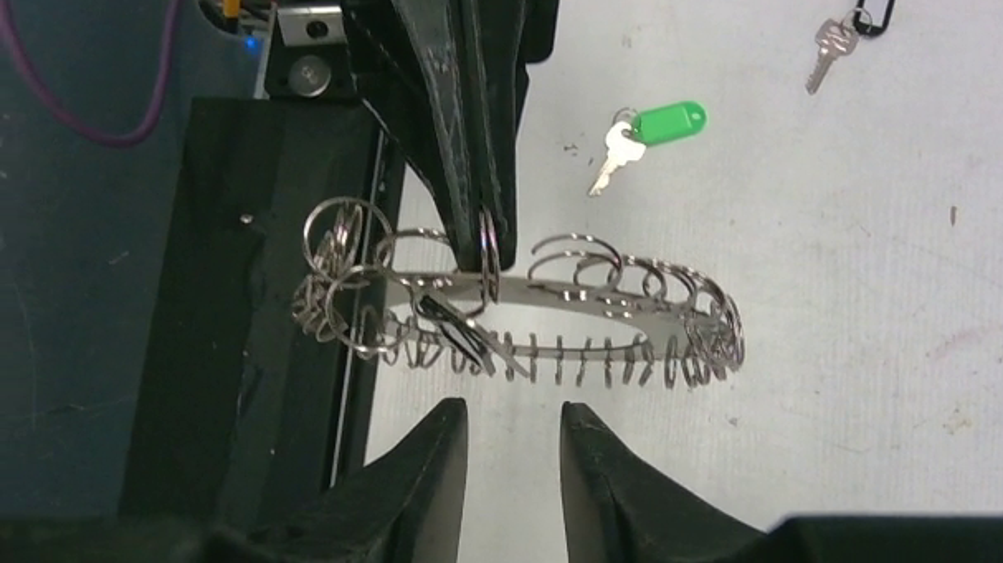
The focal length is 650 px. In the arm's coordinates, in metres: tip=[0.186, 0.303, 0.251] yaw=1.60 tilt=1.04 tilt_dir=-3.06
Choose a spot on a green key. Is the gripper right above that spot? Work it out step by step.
Green key: pixel (673, 123)
Where the gripper would land: (555, 436)
Error right in the image ≈ 0.076 m
Error up in the image ≈ 0.199 m
Image right, in the arm's axes = (cos(yaw), sin(yaw)) = (cos(1.60), sin(1.60)) = (-0.029, 1.000)
Image up, in the arm's axes = (-sin(yaw), cos(yaw)) = (-1.000, -0.029)
Move = error right * image right + error up * image up = 0.076 * (-0.029, 1.000) + 0.199 * (-1.000, -0.029) = (-0.201, 0.070) m
New position = tip + move = (0.186, 0.303) + (-0.201, 0.070) = (-0.015, 0.373) m
Distance to move = sqrt((-0.201)^2 + 0.070^2) = 0.213 m
Lined up (within 0.02 m)? 0.213 >= 0.02, so no
